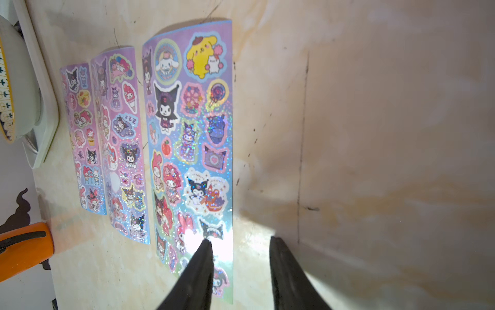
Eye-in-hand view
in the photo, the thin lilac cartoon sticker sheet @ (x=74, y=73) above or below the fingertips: above
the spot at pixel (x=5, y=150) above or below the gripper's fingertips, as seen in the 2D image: above
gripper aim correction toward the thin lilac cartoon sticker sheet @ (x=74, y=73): left by 196 mm, up by 71 mm
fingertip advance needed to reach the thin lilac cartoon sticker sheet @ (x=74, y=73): 152 mm
